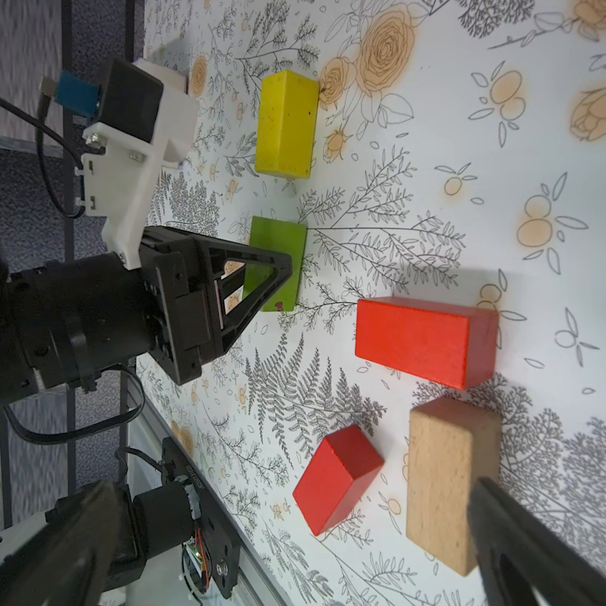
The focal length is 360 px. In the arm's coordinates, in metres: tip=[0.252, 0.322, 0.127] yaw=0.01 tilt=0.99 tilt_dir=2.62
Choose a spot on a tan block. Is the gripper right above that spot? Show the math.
Tan block: at (456, 432)
Going straight down, the gripper lands at: (469, 417)
Error right in the picture ≈ -0.002 m
Error up in the picture ≈ -0.005 m
Picture right, in the arm's axes = (cos(yaw), sin(yaw)) = (cos(0.01), sin(0.01)) = (1.000, 0.010)
Picture up, in the arm's axes = (-sin(yaw), cos(yaw)) = (-0.010, 1.000)
Move = error right * picture right + error up * picture up = -0.002 * (1.000, 0.010) + (-0.005) * (-0.010, 1.000) = (-0.002, -0.005) m
New position = tip + move = (0.252, 0.322) + (-0.002, -0.005) = (0.250, 0.317) m
Length of the move = sqrt((-0.002)^2 + (-0.005)^2) = 0.005 m
Lined up (within 0.02 m)? 0.005 < 0.02, so yes
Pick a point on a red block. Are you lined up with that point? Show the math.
Red block: at (434, 340)
Going straight down, the gripper lands at: (469, 417)
Error right in the picture ≈ -0.012 m
Error up in the picture ≈ 0.029 m
Picture right, in the arm's axes = (cos(yaw), sin(yaw)) = (cos(0.01), sin(0.01)) = (1.000, 0.010)
Picture up, in the arm's axes = (-sin(yaw), cos(yaw)) = (-0.010, 1.000)
Move = error right * picture right + error up * picture up = -0.012 * (1.000, 0.010) + 0.029 * (-0.010, 1.000) = (-0.012, 0.029) m
New position = tip + move = (0.252, 0.322) + (-0.012, 0.029) = (0.240, 0.351) m
Length of the move = sqrt((-0.012)^2 + 0.029^2) = 0.031 m
Lined up (within 0.02 m)? 0.031 >= 0.02, so no
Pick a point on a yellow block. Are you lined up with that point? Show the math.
Yellow block: at (288, 116)
Going straight down, the gripper lands at: (469, 417)
Error right in the picture ≈ -0.118 m
Error up in the picture ≈ 0.154 m
Picture right, in the arm's axes = (cos(yaw), sin(yaw)) = (cos(0.01), sin(0.01)) = (1.000, 0.010)
Picture up, in the arm's axes = (-sin(yaw), cos(yaw)) = (-0.010, 1.000)
Move = error right * picture right + error up * picture up = -0.118 * (1.000, 0.010) + 0.154 * (-0.010, 1.000) = (-0.120, 0.153) m
New position = tip + move = (0.252, 0.322) + (-0.120, 0.153) = (0.132, 0.475) m
Length of the move = sqrt((-0.120)^2 + 0.153^2) = 0.194 m
Lined up (within 0.02 m)? 0.194 >= 0.02, so no
